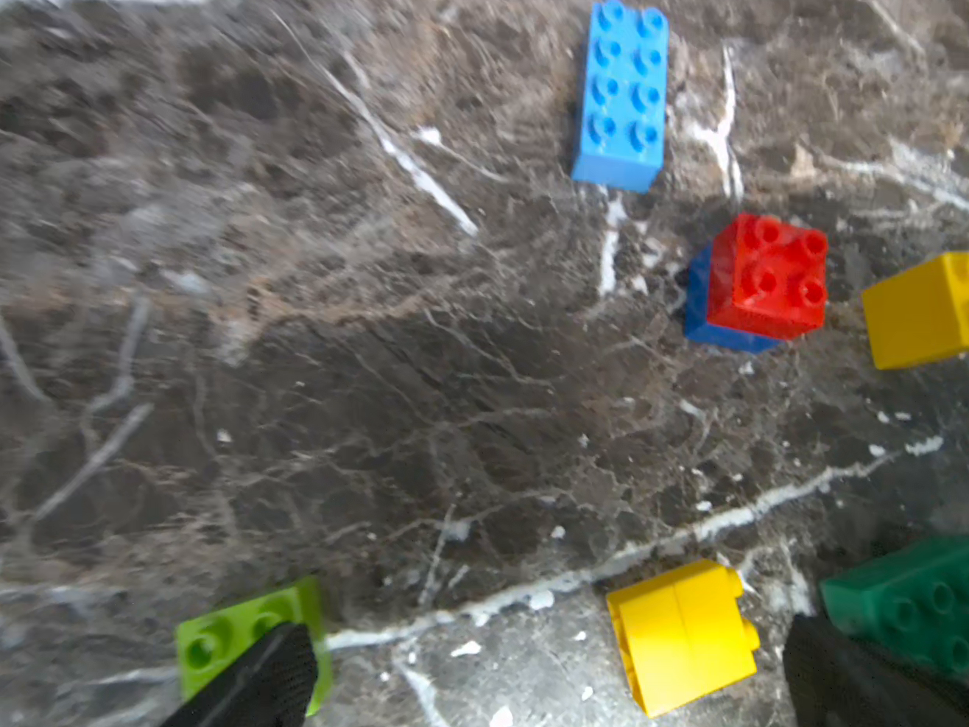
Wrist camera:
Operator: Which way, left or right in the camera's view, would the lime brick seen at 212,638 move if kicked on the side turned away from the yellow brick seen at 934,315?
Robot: right
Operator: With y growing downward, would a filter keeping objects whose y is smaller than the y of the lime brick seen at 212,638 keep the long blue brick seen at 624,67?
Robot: yes
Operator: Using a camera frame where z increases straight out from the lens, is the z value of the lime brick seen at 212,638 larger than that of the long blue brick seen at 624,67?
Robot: no
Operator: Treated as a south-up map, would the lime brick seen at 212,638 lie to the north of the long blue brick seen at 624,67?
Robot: yes
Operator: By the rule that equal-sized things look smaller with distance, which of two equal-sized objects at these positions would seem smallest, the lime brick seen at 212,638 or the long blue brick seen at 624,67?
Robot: the long blue brick
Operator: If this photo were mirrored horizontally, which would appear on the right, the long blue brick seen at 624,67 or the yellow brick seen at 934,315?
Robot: the long blue brick
